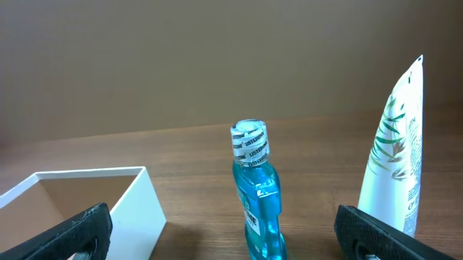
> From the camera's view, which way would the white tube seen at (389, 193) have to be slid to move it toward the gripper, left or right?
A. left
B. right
A
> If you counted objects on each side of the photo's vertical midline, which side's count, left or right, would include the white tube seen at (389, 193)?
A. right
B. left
A
